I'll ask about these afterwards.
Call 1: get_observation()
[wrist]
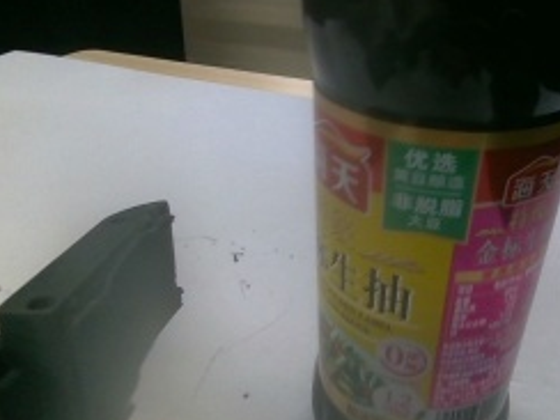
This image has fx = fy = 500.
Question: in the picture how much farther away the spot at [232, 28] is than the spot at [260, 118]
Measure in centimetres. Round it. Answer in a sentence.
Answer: How much farther the spot at [232, 28] is than the spot at [260, 118] from the camera: 116 centimetres.

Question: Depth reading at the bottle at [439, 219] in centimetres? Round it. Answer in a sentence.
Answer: The camera depth at the bottle at [439, 219] is 10 centimetres.

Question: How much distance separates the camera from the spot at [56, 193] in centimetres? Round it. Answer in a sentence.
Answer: The spot at [56, 193] lies at roughly 35 centimetres from the camera.

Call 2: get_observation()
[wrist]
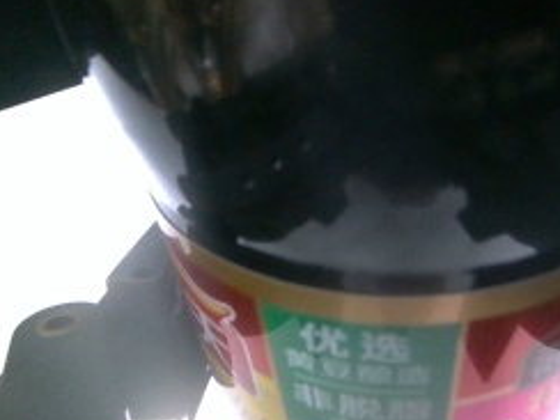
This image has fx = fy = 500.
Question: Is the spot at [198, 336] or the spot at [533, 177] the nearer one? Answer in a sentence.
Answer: Between the spot at [198, 336] and the spot at [533, 177], the one more in the foreground is the spot at [533, 177].

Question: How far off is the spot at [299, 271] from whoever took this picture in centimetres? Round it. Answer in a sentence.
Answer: The camera depth at the spot at [299, 271] is 5 centimetres.

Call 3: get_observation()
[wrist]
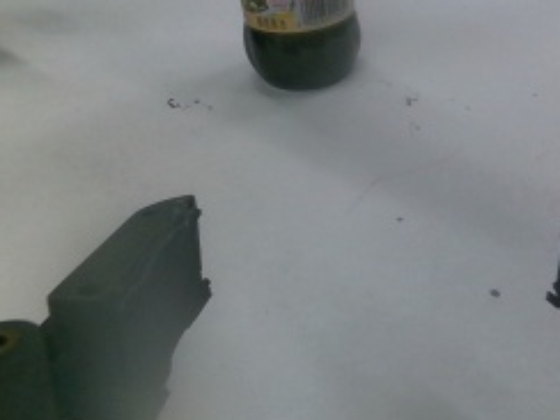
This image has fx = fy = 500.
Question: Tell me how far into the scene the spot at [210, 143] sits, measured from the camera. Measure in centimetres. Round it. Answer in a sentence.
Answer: From the viewpoint of this photo, the spot at [210, 143] is 25 centimetres away.

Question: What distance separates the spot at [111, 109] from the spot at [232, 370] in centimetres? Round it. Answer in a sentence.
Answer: Measured point to point, the spot at [111, 109] and the spot at [232, 370] are 19 centimetres apart.

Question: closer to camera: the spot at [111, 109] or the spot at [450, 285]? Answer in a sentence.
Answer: When the spot at [111, 109] and the spot at [450, 285] are compared by distance to the camera, the closer is the spot at [450, 285].

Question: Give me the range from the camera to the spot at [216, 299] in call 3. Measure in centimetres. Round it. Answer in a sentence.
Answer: The range from the camera to the spot at [216, 299] in call 3 is 18 centimetres.

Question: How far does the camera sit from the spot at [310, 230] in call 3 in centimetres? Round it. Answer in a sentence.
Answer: In camera coordinates, the spot at [310, 230] in call 3 has a depth of 20 centimetres.

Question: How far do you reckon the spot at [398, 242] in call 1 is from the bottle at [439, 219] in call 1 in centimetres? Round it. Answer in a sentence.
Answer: The bottle at [439, 219] in call 1 lies at a distance from the spot at [398, 242] in call 1 of about 1 centimetre.

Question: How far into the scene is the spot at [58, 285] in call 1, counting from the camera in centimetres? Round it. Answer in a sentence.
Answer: The spot at [58, 285] in call 1 has a depth from the camera of 7 centimetres.

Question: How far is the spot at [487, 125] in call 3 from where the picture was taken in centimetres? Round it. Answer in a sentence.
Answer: The camera sees the spot at [487, 125] in call 3 at a depth of 23 centimetres.

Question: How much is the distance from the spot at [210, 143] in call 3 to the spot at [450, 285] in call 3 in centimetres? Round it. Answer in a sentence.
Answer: Going straight from the spot at [210, 143] in call 3 to the spot at [450, 285] in call 3 covers 14 centimetres.

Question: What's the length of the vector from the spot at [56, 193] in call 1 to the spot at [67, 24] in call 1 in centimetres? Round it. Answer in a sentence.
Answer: In the real scene, the spot at [56, 193] in call 1 and the spot at [67, 24] in call 1 are separated by 112 centimetres, point to point.

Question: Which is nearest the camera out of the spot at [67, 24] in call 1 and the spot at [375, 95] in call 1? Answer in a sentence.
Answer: Of the spot at [67, 24] in call 1 and the spot at [375, 95] in call 1, the camera is closer to the spot at [375, 95] in call 1.

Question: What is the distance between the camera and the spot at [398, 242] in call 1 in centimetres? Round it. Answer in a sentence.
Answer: The camera sees the spot at [398, 242] in call 1 at a depth of 11 centimetres.

